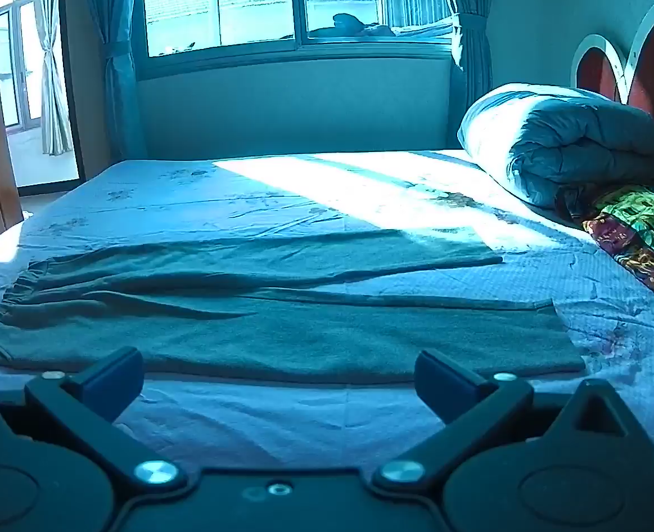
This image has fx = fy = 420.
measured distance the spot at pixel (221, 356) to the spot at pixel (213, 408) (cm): 8.4
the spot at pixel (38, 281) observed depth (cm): 63.4
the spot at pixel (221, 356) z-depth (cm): 46.5
